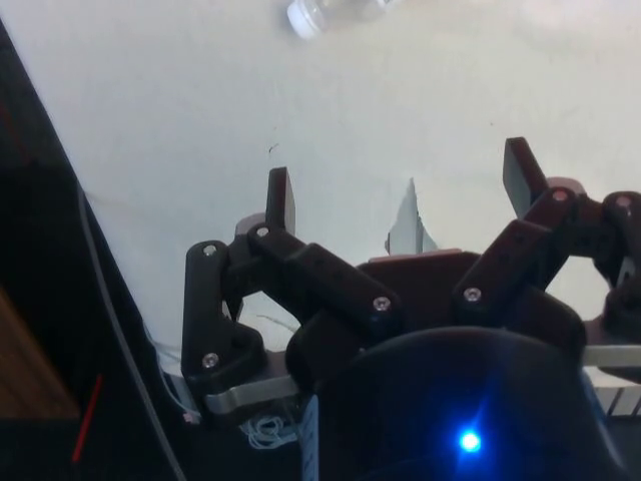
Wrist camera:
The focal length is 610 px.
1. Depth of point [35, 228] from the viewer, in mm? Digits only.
1440
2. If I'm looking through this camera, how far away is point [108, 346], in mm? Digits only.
1222
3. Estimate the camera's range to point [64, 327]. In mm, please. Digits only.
1229
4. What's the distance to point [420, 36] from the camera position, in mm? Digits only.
555
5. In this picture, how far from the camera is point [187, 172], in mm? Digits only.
673
